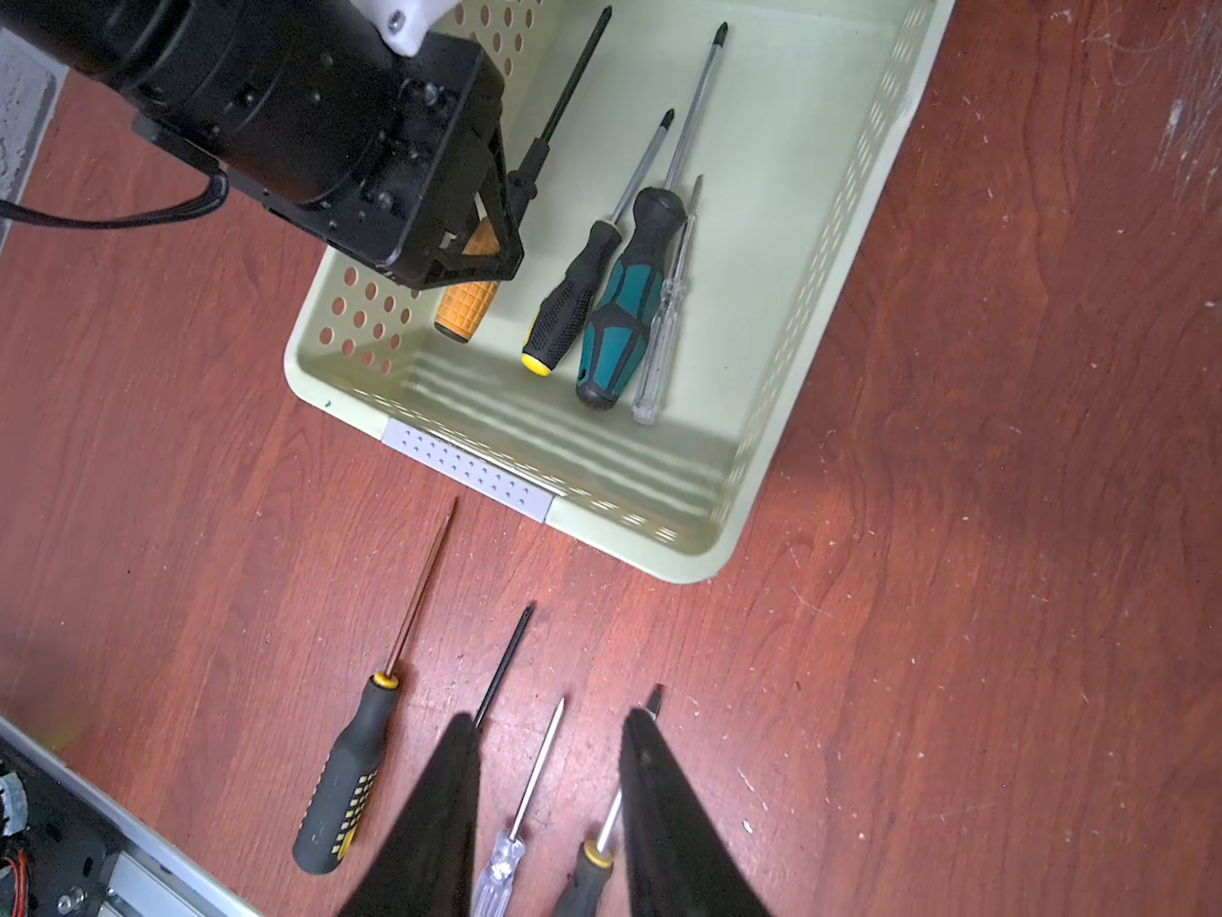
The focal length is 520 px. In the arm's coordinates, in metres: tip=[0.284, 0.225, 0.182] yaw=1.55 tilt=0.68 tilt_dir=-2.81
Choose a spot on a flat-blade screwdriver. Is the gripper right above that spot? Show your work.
Flat-blade screwdriver: at (560, 316)
Where the gripper would land: (641, 611)
Gap right in the image ~ -0.035 m
Gap up in the image ~ 0.139 m
Image right, in the arm's axes = (cos(yaw), sin(yaw)) = (cos(1.55), sin(1.55)) = (0.021, 1.000)
Image up, in the arm's axes = (-sin(yaw), cos(yaw)) = (-1.000, 0.021)
Move = gap right * image right + gap up * image up = -0.035 * (0.021, 1.000) + 0.139 * (-1.000, 0.021) = (-0.140, -0.032) m
New position = tip + move = (0.284, 0.225) + (-0.140, -0.032) = (0.144, 0.193) m
Length of the move = sqrt((-0.140)**2 + (-0.032)**2) = 0.144 m
Lined up (within 0.02 m)? 0.144 >= 0.02, so no
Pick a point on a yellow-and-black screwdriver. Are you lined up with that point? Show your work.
Yellow-and-black screwdriver: at (347, 781)
Where the gripper would land: (641, 611)
Gap right in the image ~ -0.151 m
Gap up in the image ~ -0.082 m
Image right, in the arm's axes = (cos(yaw), sin(yaw)) = (cos(1.55), sin(1.55)) = (0.021, 1.000)
Image up, in the arm's axes = (-sin(yaw), cos(yaw)) = (-1.000, 0.021)
Move = gap right * image right + gap up * image up = -0.151 * (0.021, 1.000) + (-0.082) * (-1.000, 0.021) = (0.079, -0.153) m
New position = tip + move = (0.284, 0.225) + (0.079, -0.153) = (0.363, 0.072) m
Length of the move = sqrt(0.079**2 + (-0.153)**2) = 0.172 m
Lined up (within 0.02 m)? 0.172 >= 0.02, so no
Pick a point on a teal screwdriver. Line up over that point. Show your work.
Teal screwdriver: at (616, 332)
Where the gripper would land: (641, 611)
Gap right in the image ~ -0.005 m
Gap up in the image ~ 0.126 m
Image right, in the arm's axes = (cos(yaw), sin(yaw)) = (cos(1.55), sin(1.55)) = (0.021, 1.000)
Image up, in the arm's axes = (-sin(yaw), cos(yaw)) = (-1.000, 0.021)
Move = gap right * image right + gap up * image up = -0.005 * (0.021, 1.000) + 0.126 * (-1.000, 0.021) = (-0.126, -0.002) m
New position = tip + move = (0.284, 0.225) + (-0.126, -0.002) = (0.158, 0.223) m
Length of the move = sqrt((-0.126)**2 + (-0.002)**2) = 0.126 m
Lined up before the move (within 0.02 m)? 0.126 >= 0.02, so no
